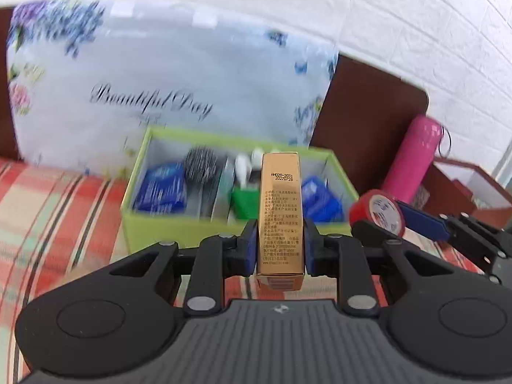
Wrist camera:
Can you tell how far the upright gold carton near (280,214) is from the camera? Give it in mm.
136 millimeters
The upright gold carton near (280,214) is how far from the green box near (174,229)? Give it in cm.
15.1 centimeters
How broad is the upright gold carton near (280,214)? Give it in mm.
23 millimeters
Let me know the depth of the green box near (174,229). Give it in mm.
240 millimeters
